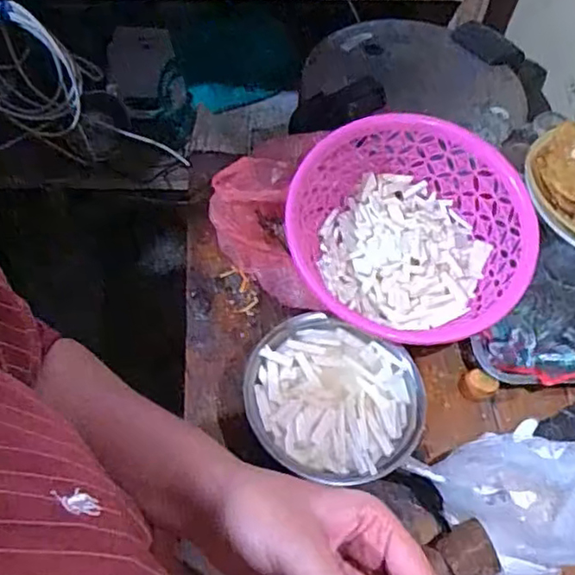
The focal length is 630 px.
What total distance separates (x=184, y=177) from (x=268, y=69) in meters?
0.367

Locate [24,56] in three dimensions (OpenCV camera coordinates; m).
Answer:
(-0.588, -0.516, 1.378)

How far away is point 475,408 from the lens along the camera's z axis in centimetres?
71.5

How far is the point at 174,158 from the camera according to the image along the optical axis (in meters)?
1.672

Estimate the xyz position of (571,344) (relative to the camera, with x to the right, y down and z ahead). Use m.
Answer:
(0.325, 0.065, 0.737)

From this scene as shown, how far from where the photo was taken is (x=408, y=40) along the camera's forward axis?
3.646ft

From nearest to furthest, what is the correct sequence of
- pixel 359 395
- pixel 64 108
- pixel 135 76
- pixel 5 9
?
1. pixel 359 395
2. pixel 5 9
3. pixel 64 108
4. pixel 135 76

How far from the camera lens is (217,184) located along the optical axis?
72.5cm

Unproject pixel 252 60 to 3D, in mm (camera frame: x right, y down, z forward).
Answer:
(-94, -605, 1678)

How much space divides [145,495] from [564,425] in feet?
1.617

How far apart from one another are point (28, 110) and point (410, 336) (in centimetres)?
124.0

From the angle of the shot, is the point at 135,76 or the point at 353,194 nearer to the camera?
the point at 353,194

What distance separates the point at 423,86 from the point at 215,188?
58.4 centimetres

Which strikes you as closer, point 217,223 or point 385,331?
point 385,331

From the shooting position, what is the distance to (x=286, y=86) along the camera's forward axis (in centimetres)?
170.4

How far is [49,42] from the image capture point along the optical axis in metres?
1.332

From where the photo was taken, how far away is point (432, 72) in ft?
3.686

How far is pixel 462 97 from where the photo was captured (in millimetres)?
1136

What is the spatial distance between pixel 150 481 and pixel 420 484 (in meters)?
0.351

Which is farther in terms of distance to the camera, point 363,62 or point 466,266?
point 363,62

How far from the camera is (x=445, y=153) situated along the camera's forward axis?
74.3 centimetres

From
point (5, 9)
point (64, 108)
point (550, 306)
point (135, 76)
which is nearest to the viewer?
point (550, 306)

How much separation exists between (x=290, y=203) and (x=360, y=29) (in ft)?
1.968
